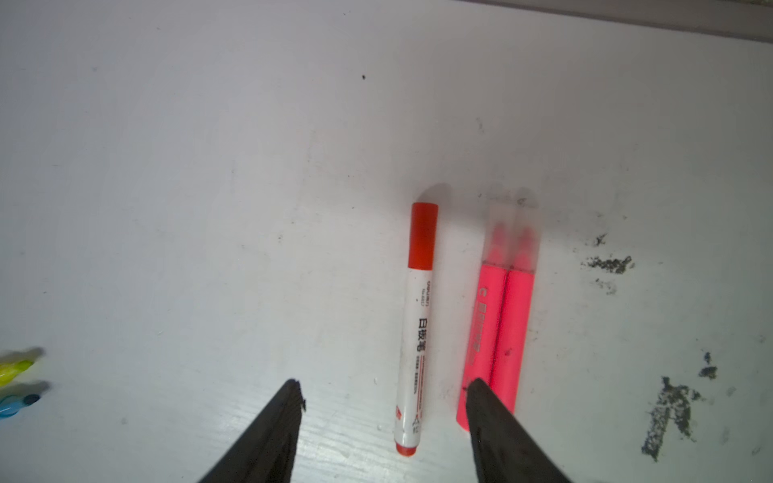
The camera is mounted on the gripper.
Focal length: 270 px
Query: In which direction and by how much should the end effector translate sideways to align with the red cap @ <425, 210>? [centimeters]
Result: 2.6 centimeters right
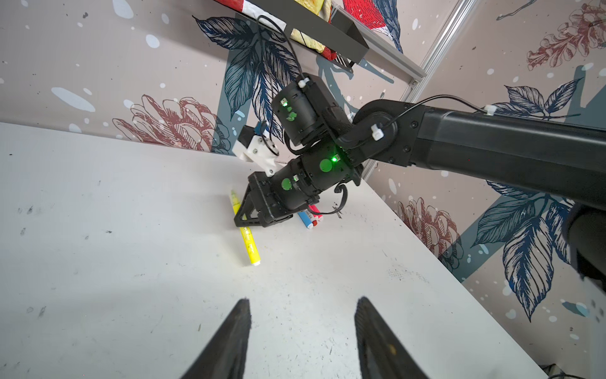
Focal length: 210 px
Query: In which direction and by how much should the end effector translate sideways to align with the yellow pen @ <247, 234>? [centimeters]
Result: 8.9 centimeters left
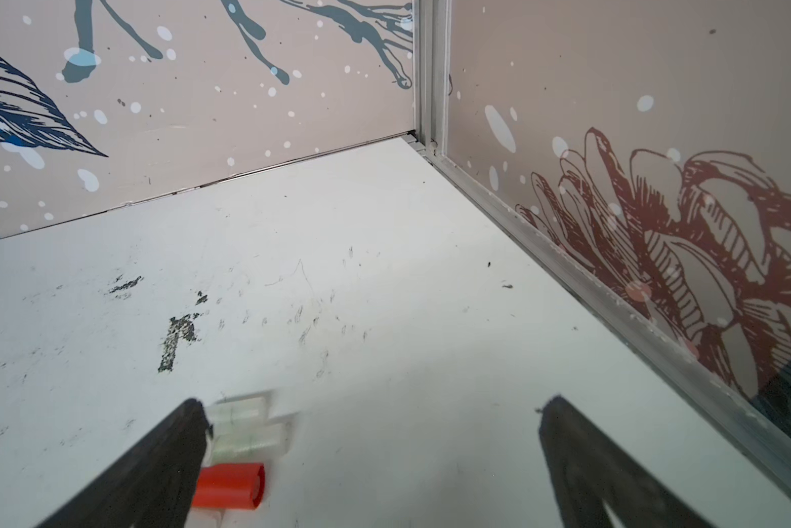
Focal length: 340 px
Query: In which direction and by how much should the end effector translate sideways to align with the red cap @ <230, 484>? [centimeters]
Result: 7.0 centimeters left
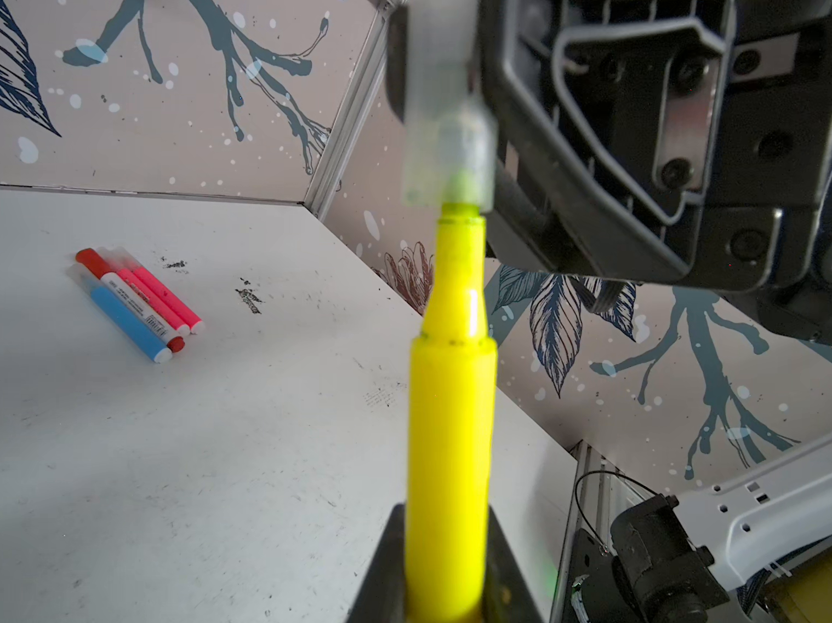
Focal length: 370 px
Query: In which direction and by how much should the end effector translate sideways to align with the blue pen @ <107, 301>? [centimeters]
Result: 31.7 centimeters left
